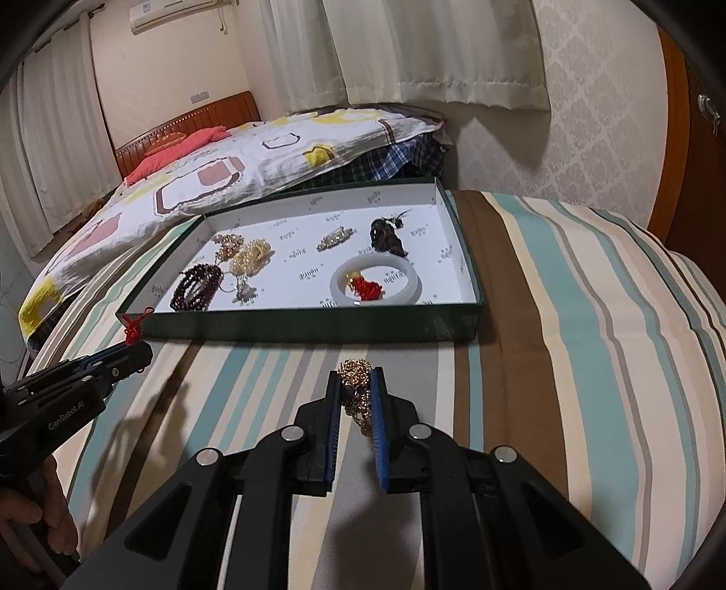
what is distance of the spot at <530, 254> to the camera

about 22 cm

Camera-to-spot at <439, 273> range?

about 22 cm

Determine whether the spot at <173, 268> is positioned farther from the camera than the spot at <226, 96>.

no

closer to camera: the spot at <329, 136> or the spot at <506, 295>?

the spot at <506, 295>

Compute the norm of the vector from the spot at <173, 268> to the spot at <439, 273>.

about 31 cm

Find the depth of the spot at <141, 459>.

about 13 cm

